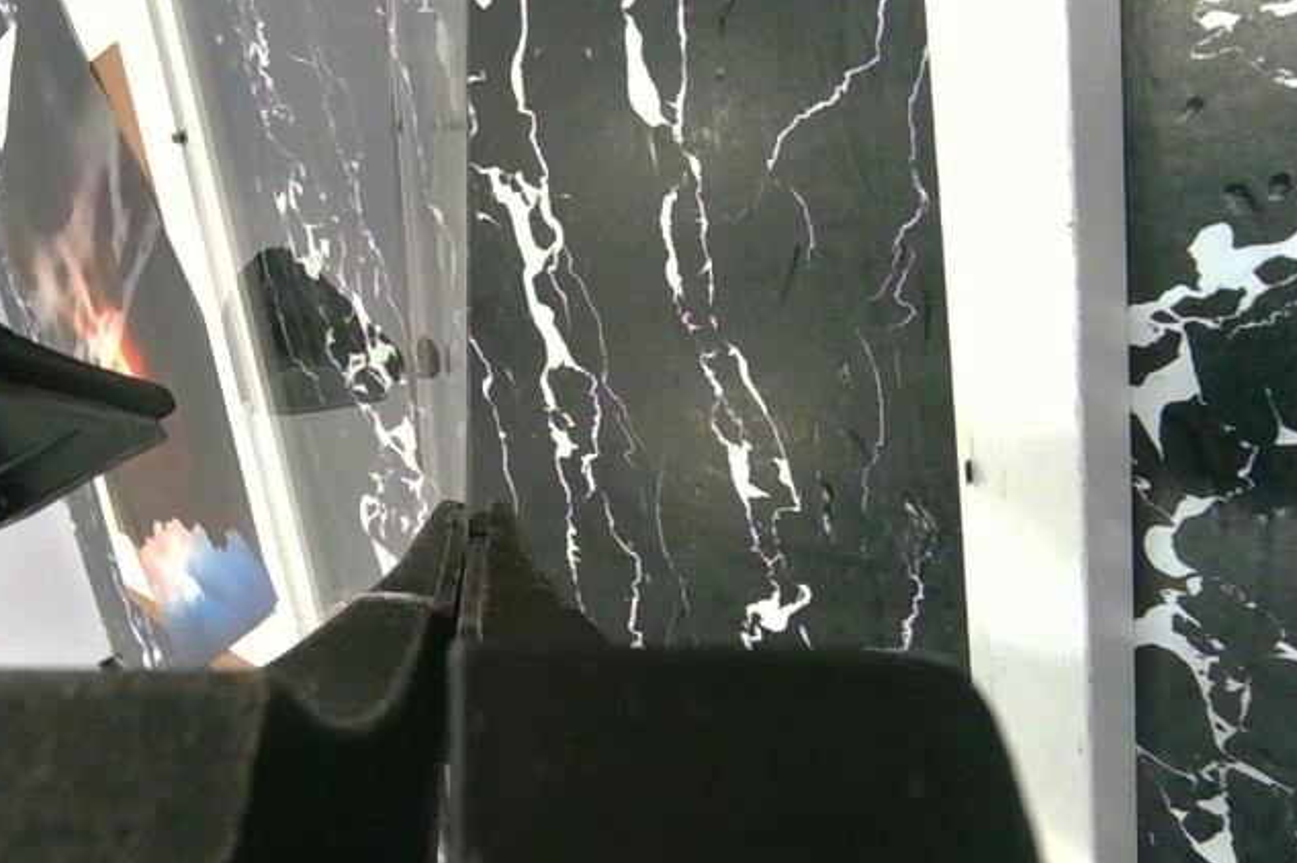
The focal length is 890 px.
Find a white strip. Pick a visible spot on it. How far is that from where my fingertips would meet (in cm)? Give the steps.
Where the fingertips would meet: at (470, 519), depth ≈ 14.9 cm
White strip: at (1023, 21), depth ≈ 13.2 cm
Ahead = object depth - fingertip depth = 13.2 - 14.9 = -1.7 cm
Right of the fingertips ≈ 8.4 cm
Down from the fingertips ≈ -7.7 cm
Straight-line distance = √(ahead² + right² + down²) = √((-1.7)² + 8.4² + (-7.7)²) = 11.5 cm
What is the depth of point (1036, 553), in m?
0.152
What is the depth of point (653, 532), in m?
0.257
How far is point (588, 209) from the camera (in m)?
0.241
